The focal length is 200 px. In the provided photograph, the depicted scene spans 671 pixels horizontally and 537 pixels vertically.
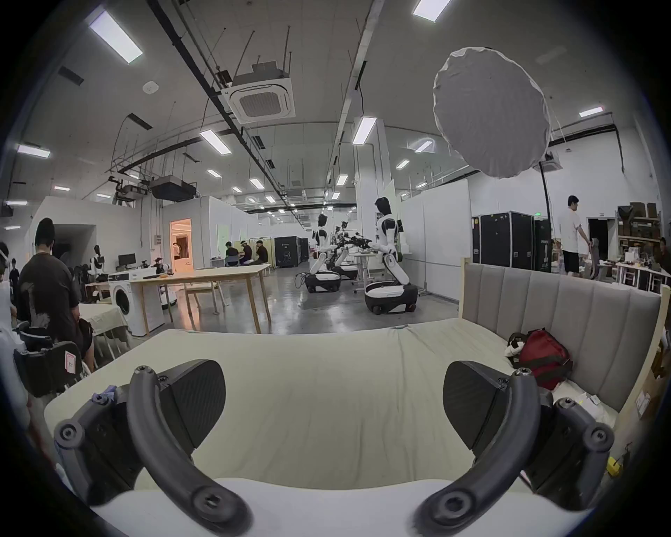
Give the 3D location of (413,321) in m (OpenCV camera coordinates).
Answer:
(0.928, 0.625, 2.191)

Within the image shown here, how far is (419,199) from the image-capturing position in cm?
317.6

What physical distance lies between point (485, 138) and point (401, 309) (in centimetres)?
214.4

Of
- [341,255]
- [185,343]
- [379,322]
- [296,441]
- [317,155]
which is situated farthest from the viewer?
[317,155]

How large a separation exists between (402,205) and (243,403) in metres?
4.050

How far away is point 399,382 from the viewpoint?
0.604 m

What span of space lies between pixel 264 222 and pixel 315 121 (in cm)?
441.0

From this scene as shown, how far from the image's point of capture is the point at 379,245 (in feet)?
7.806

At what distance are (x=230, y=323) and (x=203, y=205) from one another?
5555 millimetres

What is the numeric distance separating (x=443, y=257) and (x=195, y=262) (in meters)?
7.475

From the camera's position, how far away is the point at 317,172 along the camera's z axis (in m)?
8.225

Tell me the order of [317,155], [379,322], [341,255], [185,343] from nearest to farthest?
[185,343]
[379,322]
[341,255]
[317,155]

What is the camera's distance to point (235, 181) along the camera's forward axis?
6941 millimetres

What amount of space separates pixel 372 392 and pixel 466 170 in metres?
9.192

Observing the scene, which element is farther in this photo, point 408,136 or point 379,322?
point 408,136

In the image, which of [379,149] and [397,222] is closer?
[397,222]

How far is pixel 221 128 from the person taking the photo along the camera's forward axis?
152.55 inches

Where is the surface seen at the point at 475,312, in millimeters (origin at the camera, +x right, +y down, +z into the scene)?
(802, 247, 939)

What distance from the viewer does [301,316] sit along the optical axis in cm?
269.6

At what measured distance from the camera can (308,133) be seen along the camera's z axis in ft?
19.112

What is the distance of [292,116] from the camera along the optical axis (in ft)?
9.008

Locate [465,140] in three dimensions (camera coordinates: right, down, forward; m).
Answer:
(0.866, -0.853, 0.951)

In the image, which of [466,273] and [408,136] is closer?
[466,273]
